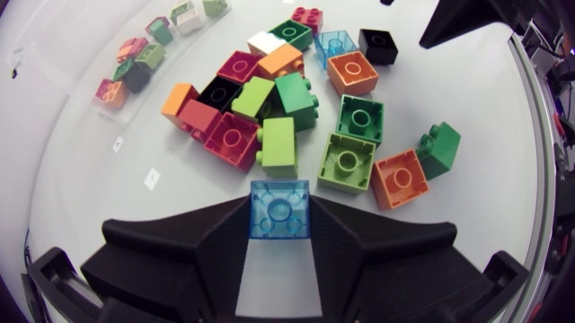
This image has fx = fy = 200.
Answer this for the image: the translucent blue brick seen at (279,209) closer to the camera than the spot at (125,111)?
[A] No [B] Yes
[B]
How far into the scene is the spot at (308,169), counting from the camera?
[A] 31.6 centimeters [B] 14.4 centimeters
[B]
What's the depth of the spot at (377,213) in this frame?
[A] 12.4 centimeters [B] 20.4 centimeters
[A]
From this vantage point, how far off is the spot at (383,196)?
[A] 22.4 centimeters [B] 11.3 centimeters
[B]
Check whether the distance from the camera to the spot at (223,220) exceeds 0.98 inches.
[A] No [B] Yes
[B]
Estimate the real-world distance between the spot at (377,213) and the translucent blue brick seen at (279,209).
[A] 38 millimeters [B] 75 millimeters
[B]
